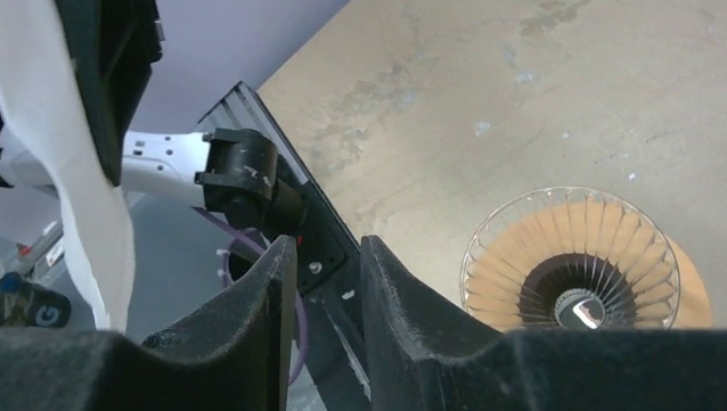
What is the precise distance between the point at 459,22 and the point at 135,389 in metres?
0.631

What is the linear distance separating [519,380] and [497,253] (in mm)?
281

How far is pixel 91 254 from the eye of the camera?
0.142 meters

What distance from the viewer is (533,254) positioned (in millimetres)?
301

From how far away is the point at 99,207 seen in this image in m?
0.156

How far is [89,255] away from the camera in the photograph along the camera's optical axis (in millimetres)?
141

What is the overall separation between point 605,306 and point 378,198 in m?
0.309

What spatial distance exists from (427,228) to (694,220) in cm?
22.3

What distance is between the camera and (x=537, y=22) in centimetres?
55.1

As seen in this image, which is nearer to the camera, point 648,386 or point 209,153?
point 648,386

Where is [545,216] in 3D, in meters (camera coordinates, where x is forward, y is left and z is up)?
(0.309, -0.110, -0.007)

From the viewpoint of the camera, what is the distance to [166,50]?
2.262ft

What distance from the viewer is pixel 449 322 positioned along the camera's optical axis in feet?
0.273

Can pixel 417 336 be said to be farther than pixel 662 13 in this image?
No

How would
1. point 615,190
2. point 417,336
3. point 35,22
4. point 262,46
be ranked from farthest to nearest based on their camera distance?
point 262,46 → point 615,190 → point 35,22 → point 417,336

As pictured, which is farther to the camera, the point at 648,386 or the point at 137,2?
the point at 137,2

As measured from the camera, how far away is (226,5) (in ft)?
2.250

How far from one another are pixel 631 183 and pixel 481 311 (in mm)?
228

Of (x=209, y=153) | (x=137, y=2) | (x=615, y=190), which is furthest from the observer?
(x=209, y=153)

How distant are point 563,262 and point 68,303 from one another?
73.4cm

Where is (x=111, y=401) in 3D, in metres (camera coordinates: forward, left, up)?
(0.035, 0.018, -0.014)

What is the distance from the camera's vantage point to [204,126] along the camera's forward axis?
2.567ft

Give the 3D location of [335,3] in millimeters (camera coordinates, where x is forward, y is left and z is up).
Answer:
(762, 44, 315)
